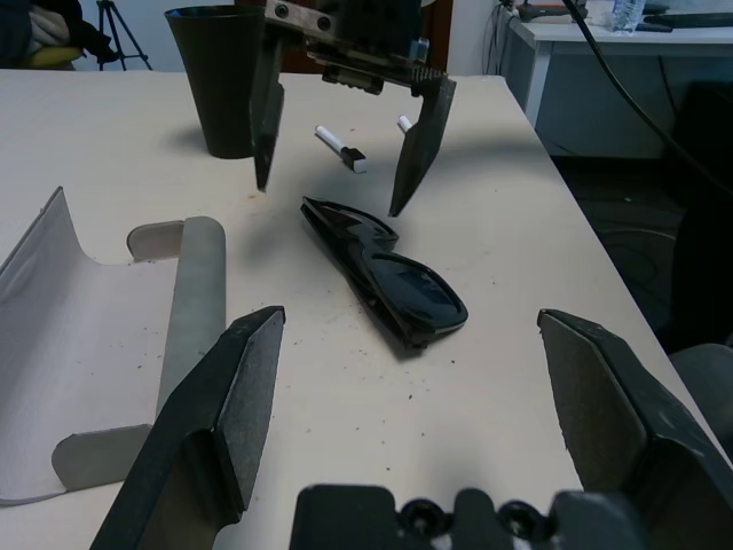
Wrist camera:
depth excess of the black cup at 225,80 over the sunglasses at 388,275: 13.1 cm
the spot at pixel 157,277 minus the spot at pixel 408,312 depth: 4.9 cm
shallower of the spot at pixel 553,362 and the spot at pixel 49,57: the spot at pixel 553,362
the spot at pixel 377,69 camera depth: 21.9 cm
